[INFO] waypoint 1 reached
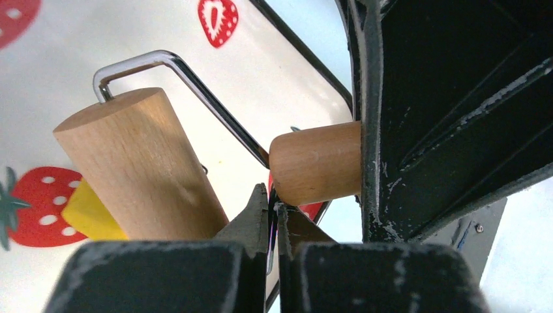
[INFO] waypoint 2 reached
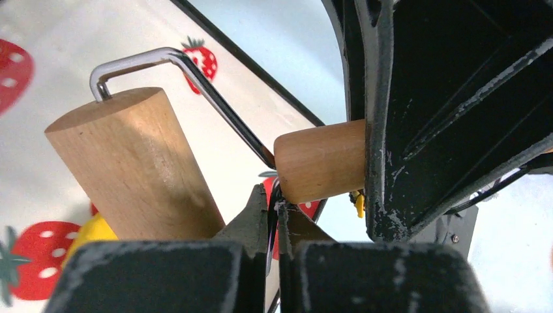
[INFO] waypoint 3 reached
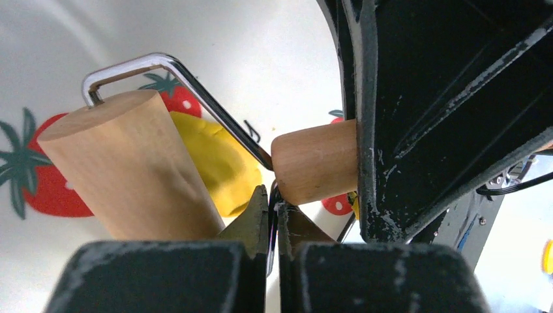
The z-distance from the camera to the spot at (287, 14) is 0.175 m.
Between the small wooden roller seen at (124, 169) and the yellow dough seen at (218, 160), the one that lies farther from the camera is the yellow dough.
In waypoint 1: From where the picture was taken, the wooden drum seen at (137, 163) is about 0.097 m away.
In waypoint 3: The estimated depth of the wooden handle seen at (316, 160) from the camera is 0.099 m.
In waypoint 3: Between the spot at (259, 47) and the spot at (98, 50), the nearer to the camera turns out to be the spot at (98, 50).
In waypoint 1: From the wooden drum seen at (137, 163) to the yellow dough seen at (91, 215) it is 0.102 m.
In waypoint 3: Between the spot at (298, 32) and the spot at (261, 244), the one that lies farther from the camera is the spot at (298, 32).
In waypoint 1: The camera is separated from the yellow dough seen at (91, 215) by 0.168 m.
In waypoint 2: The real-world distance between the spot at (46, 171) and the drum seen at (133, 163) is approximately 0.124 m.
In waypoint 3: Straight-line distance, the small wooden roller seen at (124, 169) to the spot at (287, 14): 0.137 m.
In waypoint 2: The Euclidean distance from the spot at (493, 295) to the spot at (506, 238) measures 0.093 m.
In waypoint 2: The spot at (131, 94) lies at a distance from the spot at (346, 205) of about 0.239 m.
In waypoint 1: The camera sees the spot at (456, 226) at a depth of 0.329 m.
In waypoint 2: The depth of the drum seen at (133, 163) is 0.094 m.
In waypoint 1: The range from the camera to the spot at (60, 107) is 0.164 m.
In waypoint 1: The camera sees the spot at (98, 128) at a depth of 0.089 m.
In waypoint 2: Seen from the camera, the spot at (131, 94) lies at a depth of 0.106 m.
